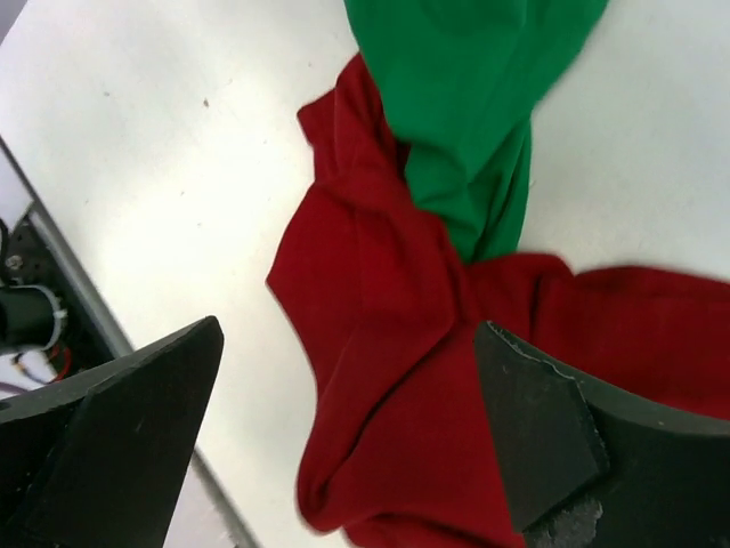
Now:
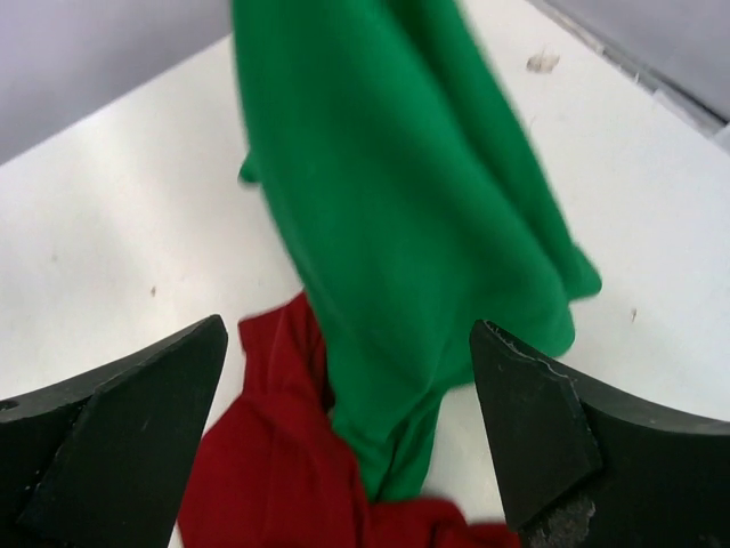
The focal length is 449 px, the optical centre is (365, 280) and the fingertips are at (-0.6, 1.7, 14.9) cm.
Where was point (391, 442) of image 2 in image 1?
[483, 198]
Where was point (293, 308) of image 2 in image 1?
[347, 79]
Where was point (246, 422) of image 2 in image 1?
[325, 210]
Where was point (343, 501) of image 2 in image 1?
[437, 268]
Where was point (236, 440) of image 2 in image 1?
[318, 228]
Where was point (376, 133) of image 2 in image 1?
out of view
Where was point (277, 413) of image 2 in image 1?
[352, 190]
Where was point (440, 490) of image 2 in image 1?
[540, 242]
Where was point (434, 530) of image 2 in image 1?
[537, 282]
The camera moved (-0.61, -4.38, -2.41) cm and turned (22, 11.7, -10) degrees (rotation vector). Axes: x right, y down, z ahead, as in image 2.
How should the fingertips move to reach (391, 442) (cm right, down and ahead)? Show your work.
In image 1: (483, 198)
Lens distortion: small
Without the rotation = (483, 198) rotated by (-22, -11.7, 10) degrees = (386, 386)
Parallax in y = 386 - 442 = -56 px
Pixels from centre = 386 - 280 = 106 px
Depth = (focal length * move down - pixels from centre * move ahead) / parallax = (449 * (-4.38) - 106 * (-2.41)) / (-56) = (-1966.62 - (-255.46)) / (-56) = -1711.16 / (-56) = 30.6 cm
Right of the camera = (x - centre x) * depth / focal length = (391 - 365) * 30.6 / 449 = 1.8 cm
Down from the camera = (y - centre y) * depth / focal length = (442 - 280) * 30.6 / 449 = 11.0 cm
From the fingertips = (right, down, depth) - fingertips = (1.8, 11.0, 30.6) - (-0.6, 1.7, 14.9) = (2.4, 9.3, 15.7) cm
Between the fingers? no
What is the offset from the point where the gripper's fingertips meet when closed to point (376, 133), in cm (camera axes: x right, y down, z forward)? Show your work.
In image 1: out of view, so can't triangulate
Estimated depth ~ 14.5 cm
Right of the camera = (x - centre x) * depth / focal length = (376 - 365) * 14.5 / 449 = 0.4 cm
Down from the camera = (y - centre y) * depth / focal length = (133 - 280) * 14.5 / 449 = -4.7 cm
From the fingertips = (right, down, depth) - fingertips = (0.4, -4.7, 14.5) - (-0.6, 1.7, 14.9) = (1.0, -6.4, -0.4) cm
Between the fingers? no
